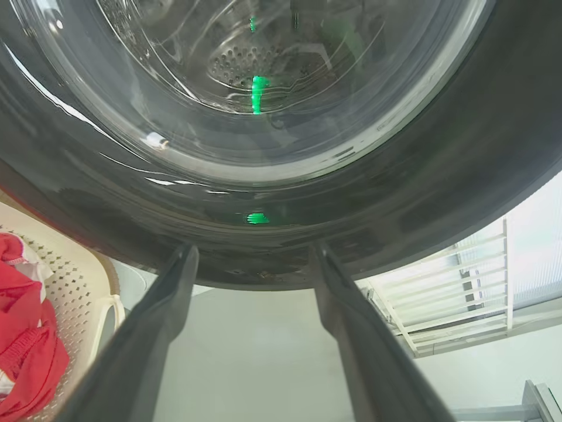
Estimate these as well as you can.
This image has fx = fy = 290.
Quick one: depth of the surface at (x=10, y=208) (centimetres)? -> 27.3 cm
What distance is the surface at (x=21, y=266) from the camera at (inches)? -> 11.1 in
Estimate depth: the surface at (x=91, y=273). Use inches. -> 13.3 in
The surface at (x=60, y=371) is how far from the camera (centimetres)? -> 24.9 cm
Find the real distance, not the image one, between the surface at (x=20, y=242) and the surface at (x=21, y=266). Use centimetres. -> 2.8 cm
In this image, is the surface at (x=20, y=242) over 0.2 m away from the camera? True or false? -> true
